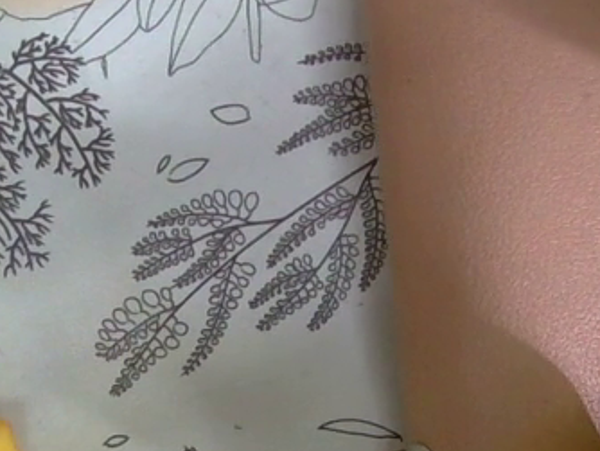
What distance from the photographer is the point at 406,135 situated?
0.302 ft

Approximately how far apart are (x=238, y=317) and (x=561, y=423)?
0.150 ft

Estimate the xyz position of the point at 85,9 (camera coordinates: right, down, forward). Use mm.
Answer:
(-31, -32, 101)

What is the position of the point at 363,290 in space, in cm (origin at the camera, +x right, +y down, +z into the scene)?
(0.9, 0.9, 10.3)

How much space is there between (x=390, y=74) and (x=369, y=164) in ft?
0.051

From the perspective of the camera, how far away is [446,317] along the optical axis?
0.092 m

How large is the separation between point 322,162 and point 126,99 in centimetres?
3.0

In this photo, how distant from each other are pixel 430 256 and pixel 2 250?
0.059 meters

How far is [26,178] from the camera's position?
0.326 feet

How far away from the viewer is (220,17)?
10.2cm

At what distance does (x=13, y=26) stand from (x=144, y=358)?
0.052 m

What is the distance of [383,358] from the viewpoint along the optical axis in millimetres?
103

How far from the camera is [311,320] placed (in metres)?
0.102

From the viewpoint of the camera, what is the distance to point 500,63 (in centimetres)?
8.9

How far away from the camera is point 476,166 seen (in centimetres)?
8.9

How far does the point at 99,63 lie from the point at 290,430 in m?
0.060

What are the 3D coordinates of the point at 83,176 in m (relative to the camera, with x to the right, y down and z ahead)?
(-0.031, -0.007, 0.100)

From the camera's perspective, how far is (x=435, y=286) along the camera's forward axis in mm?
92
